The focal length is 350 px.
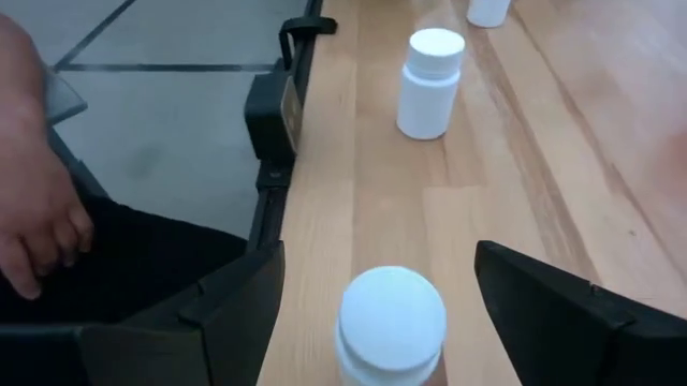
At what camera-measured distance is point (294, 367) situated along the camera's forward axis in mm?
169

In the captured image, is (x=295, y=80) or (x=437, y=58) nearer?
(x=437, y=58)

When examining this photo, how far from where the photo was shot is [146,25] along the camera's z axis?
2.175 m

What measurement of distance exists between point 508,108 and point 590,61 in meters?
0.117

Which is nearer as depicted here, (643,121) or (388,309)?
(388,309)

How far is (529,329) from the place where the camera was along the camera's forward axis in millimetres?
79

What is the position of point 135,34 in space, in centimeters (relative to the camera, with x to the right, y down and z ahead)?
(-127.9, -98.3, 210.2)

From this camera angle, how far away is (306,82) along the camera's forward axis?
31.3cm

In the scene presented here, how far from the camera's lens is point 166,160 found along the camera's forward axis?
142.3 centimetres

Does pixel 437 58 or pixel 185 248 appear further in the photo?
pixel 185 248

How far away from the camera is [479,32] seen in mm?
360

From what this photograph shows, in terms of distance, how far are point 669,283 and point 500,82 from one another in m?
0.194

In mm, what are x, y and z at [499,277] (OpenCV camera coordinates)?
(41, 22, 91)

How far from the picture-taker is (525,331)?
0.081 metres

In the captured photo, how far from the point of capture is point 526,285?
80 mm

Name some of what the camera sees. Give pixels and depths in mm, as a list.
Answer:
- white cap [391,329]: 116 mm

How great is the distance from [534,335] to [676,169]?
251 mm

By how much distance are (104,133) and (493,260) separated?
6.072ft
